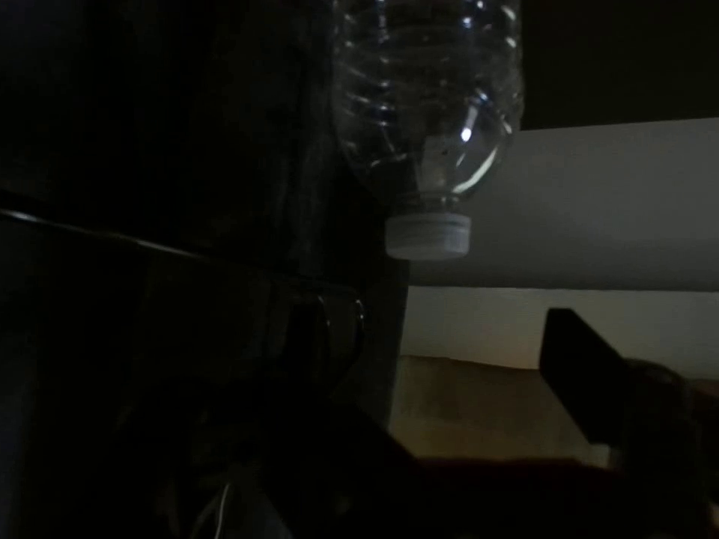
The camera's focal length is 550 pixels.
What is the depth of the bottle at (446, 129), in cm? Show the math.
True span ≈ 5.8 cm
Edges: (335, 129), (517, 129)
Span in the image = 517 - 335 = 182 px
Depth = focal length · true span / span in the image = 550 · 5.8 / 182 = 17.5 cm
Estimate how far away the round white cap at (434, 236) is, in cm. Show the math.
True span ≈ 2.6 cm
Edges: (385, 236), (469, 236)
Span in the image = 469 - 385 = 84 px
Depth = focal length · true span / span in the image = 550 · 2.6 / 84 = 17.0 cm
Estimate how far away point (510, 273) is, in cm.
78.8
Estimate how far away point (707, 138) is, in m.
0.723
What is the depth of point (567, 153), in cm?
77.3
